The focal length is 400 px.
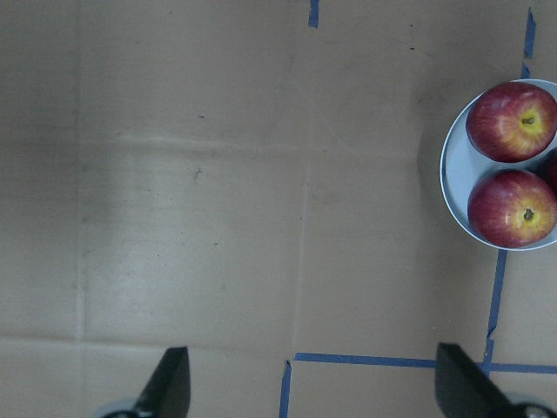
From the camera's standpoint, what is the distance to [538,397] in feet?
1.597

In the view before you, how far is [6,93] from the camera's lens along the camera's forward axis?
435 millimetres

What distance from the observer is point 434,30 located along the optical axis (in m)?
0.433

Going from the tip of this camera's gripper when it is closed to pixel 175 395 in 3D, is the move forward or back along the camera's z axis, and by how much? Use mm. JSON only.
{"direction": "back", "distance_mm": 32}

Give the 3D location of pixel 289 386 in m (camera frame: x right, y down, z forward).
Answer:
(0.007, 0.214, 0.479)

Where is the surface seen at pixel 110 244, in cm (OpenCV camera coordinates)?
(-19.6, 4.3, 45.6)

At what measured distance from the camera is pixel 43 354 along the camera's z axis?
0.471 meters

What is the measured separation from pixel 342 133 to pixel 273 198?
105mm

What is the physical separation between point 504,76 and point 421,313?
0.282m

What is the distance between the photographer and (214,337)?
471 mm

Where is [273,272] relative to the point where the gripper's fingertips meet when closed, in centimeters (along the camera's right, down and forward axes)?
(-2.2, 1.6, 30.3)

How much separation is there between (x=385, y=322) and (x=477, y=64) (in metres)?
0.308

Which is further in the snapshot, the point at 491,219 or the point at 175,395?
the point at 491,219

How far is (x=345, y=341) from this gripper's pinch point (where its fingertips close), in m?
0.335

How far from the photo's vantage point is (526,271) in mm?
467

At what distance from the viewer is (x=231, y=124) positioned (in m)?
0.442

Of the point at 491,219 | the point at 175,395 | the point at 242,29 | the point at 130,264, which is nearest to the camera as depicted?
the point at 175,395

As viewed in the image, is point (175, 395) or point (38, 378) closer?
point (175, 395)

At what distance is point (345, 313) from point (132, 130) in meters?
0.318

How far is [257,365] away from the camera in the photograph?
1.560 ft

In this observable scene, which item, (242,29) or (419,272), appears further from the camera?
(419,272)

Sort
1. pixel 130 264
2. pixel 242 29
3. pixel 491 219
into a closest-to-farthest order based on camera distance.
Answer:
pixel 491 219, pixel 242 29, pixel 130 264

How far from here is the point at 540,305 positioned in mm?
472

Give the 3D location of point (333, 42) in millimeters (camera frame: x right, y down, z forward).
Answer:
(54, -177, 434)

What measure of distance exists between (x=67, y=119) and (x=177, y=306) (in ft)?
0.789

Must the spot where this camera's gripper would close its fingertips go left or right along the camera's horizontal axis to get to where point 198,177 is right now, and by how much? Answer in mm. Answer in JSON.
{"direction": "left", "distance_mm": 105}

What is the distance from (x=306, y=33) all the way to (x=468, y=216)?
10.37 inches
